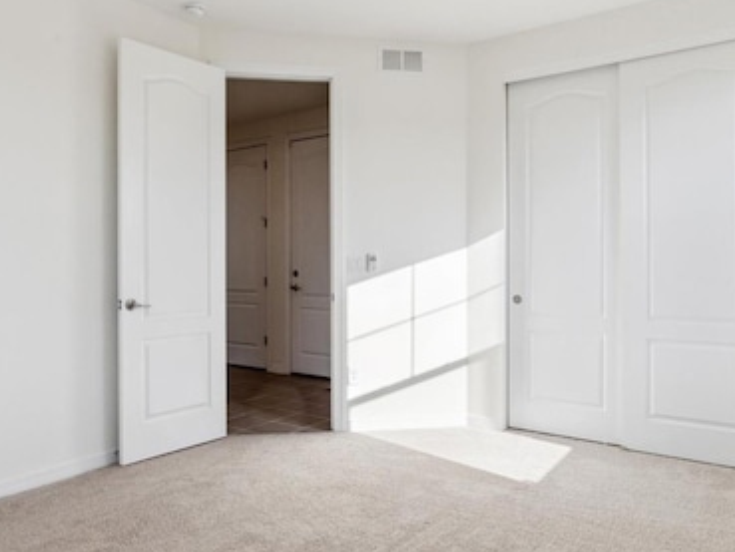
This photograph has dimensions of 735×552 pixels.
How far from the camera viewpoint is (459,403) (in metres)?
4.60

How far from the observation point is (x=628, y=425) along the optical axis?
4.06 m

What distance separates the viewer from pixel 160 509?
117 inches

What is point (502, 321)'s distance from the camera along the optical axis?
4501 millimetres

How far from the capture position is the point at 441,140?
14.9ft

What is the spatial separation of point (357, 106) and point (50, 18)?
192 centimetres

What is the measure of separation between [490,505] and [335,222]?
6.59ft

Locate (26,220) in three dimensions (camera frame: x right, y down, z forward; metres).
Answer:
(-1.67, -0.27, 3.18)

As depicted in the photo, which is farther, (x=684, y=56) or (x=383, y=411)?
(x=383, y=411)

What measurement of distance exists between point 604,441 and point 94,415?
2.98 meters

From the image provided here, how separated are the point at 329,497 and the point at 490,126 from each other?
261 cm

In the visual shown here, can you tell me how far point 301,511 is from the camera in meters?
2.99

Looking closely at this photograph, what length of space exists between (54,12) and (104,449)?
2.31 meters

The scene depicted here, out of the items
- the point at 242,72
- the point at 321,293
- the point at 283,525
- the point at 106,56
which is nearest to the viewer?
the point at 283,525

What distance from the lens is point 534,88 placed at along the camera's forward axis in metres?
4.35

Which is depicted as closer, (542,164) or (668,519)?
(668,519)

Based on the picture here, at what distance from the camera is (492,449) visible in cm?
404

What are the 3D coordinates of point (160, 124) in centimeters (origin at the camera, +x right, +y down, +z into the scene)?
(-118, -86, 373)

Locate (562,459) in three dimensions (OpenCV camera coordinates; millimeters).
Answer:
(1081, 1018, 3855)

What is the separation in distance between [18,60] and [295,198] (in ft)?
11.6

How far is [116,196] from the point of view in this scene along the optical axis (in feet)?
11.9

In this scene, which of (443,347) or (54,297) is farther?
(443,347)

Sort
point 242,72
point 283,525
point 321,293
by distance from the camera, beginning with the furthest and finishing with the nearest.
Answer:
point 321,293 > point 242,72 > point 283,525
